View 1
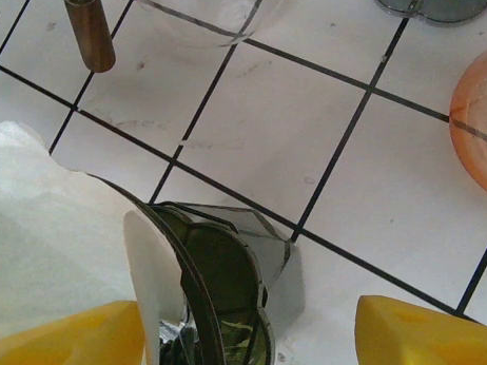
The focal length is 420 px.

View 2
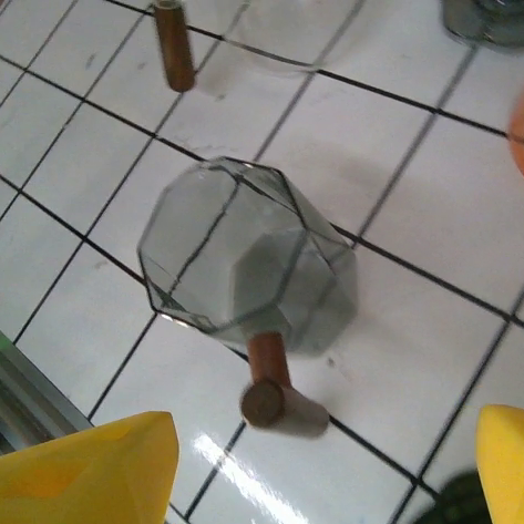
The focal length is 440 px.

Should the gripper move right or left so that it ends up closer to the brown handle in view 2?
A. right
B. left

B. left

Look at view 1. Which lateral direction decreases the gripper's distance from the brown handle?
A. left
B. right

A. left

